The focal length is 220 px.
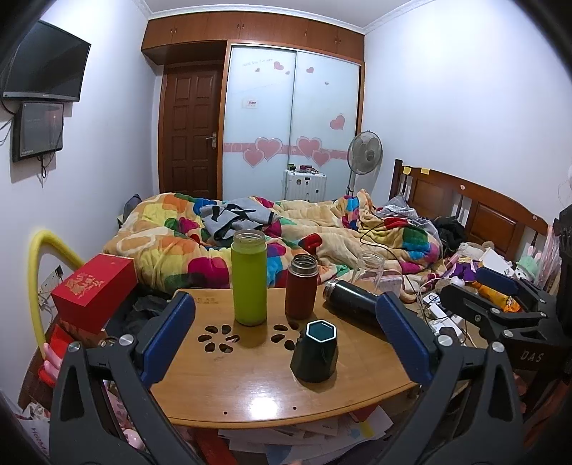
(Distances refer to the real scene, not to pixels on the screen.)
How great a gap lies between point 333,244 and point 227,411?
2.287 feet

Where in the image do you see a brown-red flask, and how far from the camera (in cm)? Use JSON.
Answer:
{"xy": [301, 287], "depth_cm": 39.7}

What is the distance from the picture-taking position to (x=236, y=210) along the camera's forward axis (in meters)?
1.01

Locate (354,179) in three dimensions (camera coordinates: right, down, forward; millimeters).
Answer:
(742, -571, 2285)

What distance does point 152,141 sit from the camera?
2356 mm

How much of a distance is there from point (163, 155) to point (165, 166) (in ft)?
0.51

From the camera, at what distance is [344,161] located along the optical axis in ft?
7.85

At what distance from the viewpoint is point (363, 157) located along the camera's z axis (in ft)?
6.10

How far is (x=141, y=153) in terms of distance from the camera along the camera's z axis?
2091mm

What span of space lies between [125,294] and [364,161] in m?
2.01

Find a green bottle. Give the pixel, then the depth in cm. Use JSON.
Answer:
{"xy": [249, 282], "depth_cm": 36.3}

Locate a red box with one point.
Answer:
(95, 294)

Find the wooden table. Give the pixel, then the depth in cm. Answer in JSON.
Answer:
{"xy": [250, 390], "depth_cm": 26.4}

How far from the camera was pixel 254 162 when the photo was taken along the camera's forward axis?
224.1 centimetres

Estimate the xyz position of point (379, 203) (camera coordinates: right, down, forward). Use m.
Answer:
(0.926, -0.280, 2.057)

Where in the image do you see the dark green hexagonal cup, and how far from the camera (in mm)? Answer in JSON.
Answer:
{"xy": [315, 351], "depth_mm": 269}

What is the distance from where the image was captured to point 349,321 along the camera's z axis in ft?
1.40

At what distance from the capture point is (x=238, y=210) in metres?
1.01

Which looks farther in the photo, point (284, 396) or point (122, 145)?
point (122, 145)

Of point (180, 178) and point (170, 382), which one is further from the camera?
point (180, 178)

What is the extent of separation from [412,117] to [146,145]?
115.01 inches

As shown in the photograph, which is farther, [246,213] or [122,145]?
[122,145]
